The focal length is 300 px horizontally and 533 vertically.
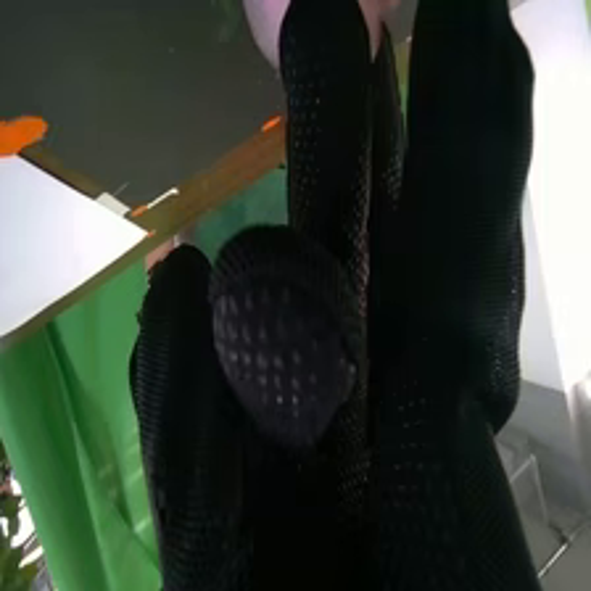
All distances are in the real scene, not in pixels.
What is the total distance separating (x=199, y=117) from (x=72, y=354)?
126.0 cm

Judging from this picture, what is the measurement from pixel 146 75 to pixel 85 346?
49.88 inches

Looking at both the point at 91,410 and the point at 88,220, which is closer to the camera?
the point at 88,220

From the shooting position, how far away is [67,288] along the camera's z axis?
0.26m

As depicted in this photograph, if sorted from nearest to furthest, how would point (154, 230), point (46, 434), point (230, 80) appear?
point (230, 80) → point (154, 230) → point (46, 434)

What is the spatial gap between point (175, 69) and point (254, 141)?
0.365ft

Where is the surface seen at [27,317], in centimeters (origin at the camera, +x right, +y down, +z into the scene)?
(-24.6, 1.3, 26.9)

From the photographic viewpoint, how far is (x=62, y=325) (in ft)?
3.62

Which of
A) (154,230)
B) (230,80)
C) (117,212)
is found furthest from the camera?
(154,230)

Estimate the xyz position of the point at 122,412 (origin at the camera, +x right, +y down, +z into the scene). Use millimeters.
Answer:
(-693, 265, 1167)

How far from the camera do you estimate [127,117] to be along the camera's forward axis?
12.7 centimetres

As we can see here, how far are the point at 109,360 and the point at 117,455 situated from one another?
0.714 feet

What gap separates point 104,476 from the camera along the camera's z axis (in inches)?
45.86

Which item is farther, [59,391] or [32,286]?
[59,391]

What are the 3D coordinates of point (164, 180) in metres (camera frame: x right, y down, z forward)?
(-0.088, -0.042, 0.197)

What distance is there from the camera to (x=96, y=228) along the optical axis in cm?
19.6

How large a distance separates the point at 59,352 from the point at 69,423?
0.16 metres

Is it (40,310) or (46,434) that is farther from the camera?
(46,434)

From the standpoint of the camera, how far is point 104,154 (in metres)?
0.14

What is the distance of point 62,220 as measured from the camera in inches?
6.45

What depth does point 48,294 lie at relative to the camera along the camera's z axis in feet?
0.81

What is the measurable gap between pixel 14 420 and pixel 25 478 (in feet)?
0.40

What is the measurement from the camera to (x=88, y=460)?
1146mm
